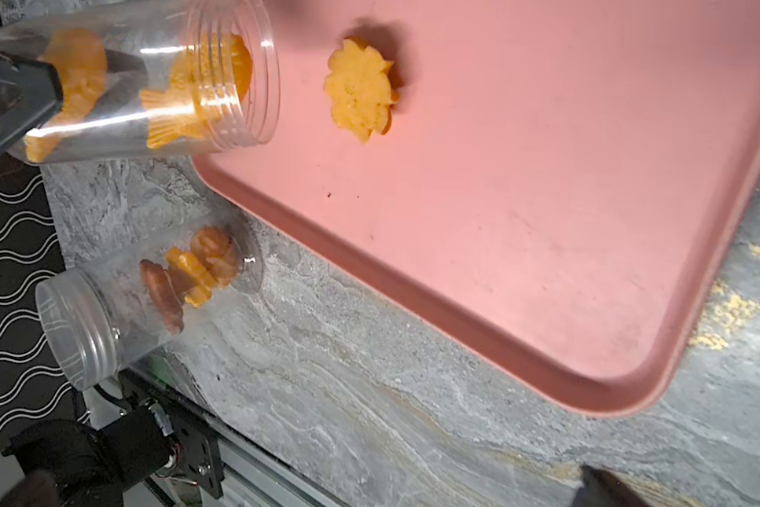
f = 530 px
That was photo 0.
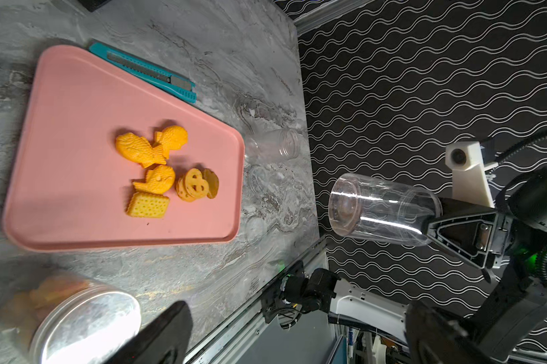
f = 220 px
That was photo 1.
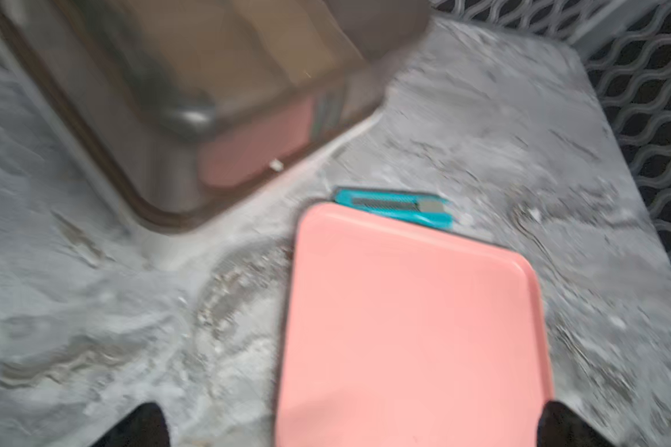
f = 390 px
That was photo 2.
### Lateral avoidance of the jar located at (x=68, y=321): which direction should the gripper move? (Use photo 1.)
right

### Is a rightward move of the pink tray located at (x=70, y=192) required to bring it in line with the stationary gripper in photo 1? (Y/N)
Y

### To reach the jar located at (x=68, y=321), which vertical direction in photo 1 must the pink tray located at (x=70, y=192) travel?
down

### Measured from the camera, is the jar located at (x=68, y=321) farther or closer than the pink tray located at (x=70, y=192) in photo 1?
closer

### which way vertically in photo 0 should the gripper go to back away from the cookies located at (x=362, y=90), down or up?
down

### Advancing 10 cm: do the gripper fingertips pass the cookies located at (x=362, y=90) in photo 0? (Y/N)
N

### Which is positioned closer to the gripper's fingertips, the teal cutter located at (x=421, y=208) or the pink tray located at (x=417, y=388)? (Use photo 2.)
the pink tray

